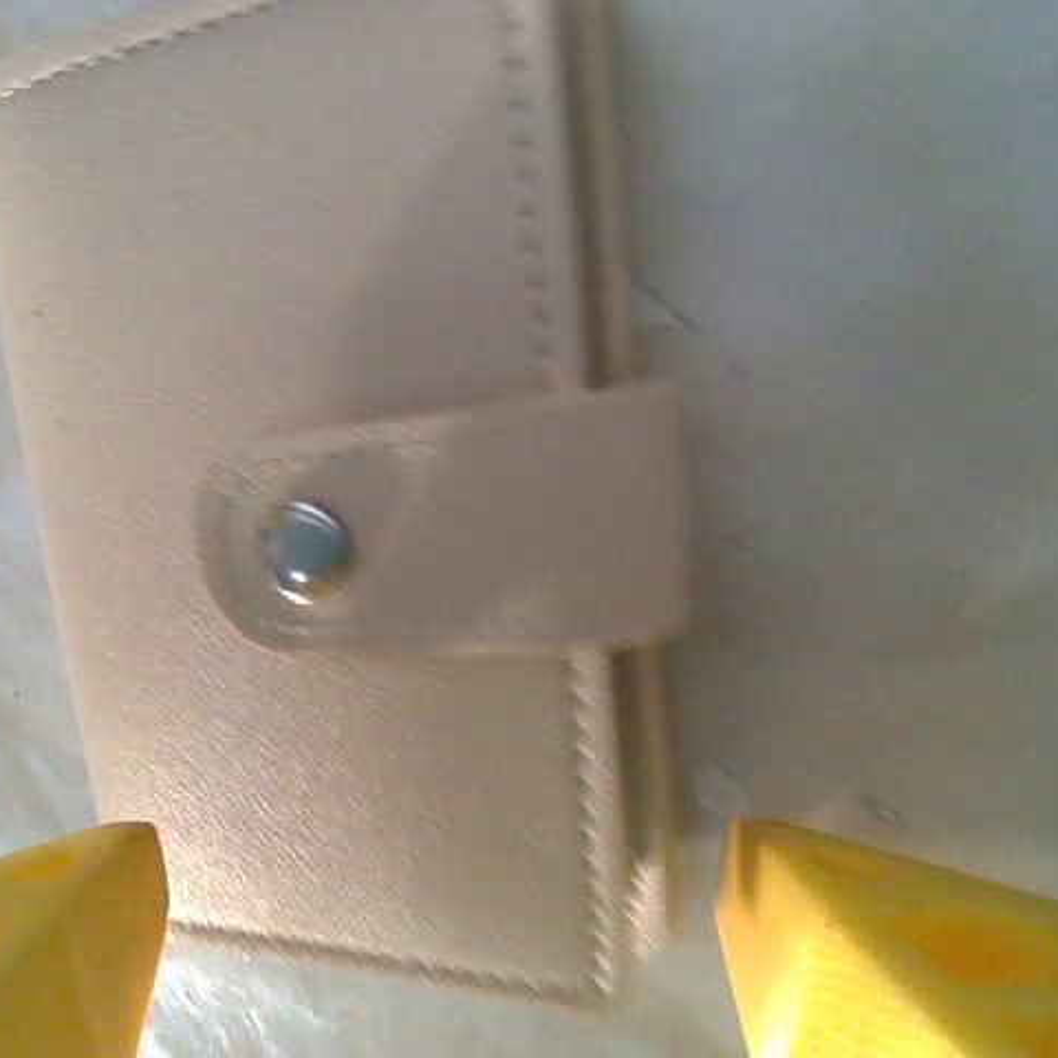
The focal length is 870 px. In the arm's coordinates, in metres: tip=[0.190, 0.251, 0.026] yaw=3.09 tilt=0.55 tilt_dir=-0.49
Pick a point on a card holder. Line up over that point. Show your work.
Card holder: at (360, 441)
Where the gripper would land: (449, 859)
Offset right in the image ≈ -0.007 m
Offset up in the image ≈ 0.046 m
Image right, in the arm's axes = (cos(yaw), sin(yaw)) = (cos(3.09), sin(3.09)) = (-0.999, 0.052)
Image up, in the arm's axes = (-sin(yaw), cos(yaw)) = (-0.052, -0.999)
Move = offset right × image right + offset up × image up = -0.007 × (-0.999, 0.052) + 0.046 × (-0.052, -0.999) = (0.005, -0.046) m
Goal = tip + move = (0.190, 0.251) + (0.005, -0.046) = (0.195, 0.205) m
Length of the move = √(0.005² + (-0.046)²) = 0.046 m
Already lined up (within 0.02 m)? 0.046 ≥ 0.02, so no
